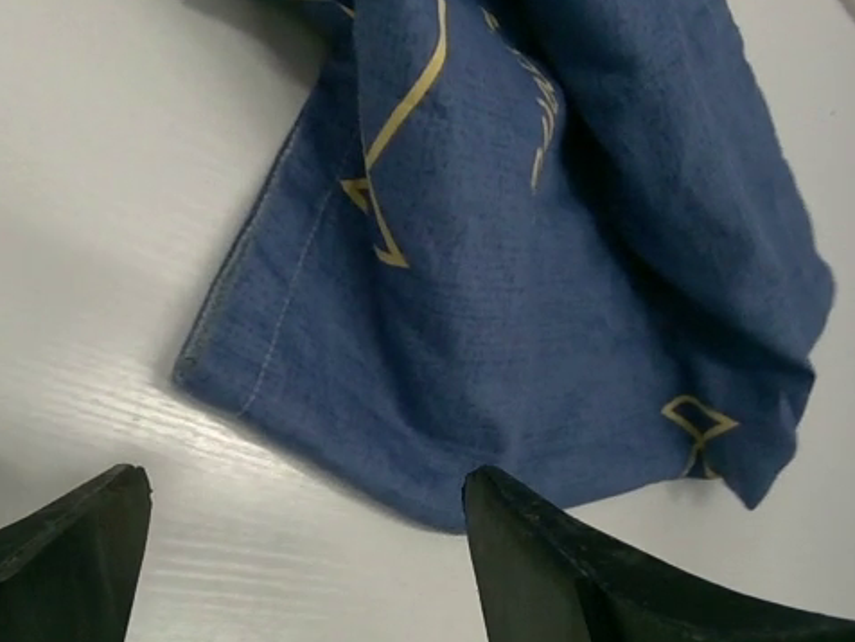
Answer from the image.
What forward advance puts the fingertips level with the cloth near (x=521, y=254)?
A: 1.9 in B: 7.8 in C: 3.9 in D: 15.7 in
C
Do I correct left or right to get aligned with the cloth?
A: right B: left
A
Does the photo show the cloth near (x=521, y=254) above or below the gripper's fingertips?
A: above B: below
A
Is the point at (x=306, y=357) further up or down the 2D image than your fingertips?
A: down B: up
B
